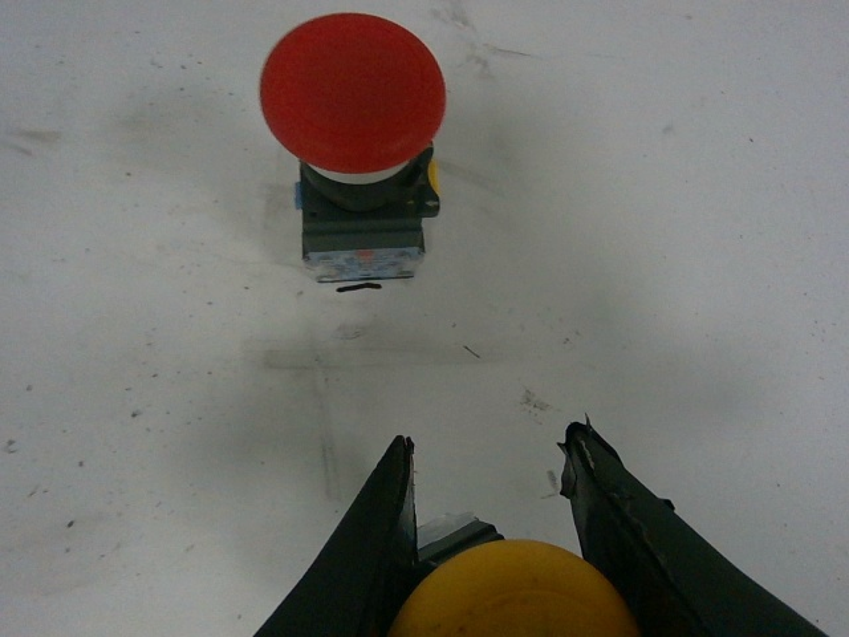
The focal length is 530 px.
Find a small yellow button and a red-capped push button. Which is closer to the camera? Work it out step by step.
Small yellow button: at (518, 591), depth ≈ 7.0 cm
Red-capped push button: at (352, 93), depth ≈ 10.9 cm
Compare the depths: 7.0 < 10.9
Closer to the camera: small yellow button
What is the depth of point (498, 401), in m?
0.169
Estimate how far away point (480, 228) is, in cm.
18.5
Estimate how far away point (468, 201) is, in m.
0.188
